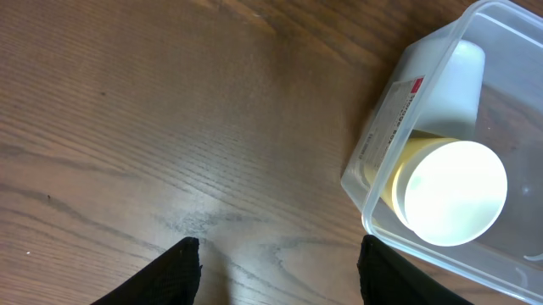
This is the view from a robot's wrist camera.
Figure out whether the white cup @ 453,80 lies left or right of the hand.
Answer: Right
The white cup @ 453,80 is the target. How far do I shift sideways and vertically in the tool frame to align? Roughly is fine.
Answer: Right 14 cm, then up 3 cm
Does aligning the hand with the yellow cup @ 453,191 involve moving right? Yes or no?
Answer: Yes
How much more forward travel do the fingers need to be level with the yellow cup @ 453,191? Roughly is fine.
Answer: About 9 cm
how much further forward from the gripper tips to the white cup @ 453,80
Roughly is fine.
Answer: About 15 cm
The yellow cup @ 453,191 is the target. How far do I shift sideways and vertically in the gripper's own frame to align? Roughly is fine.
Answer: Right 13 cm, then down 4 cm
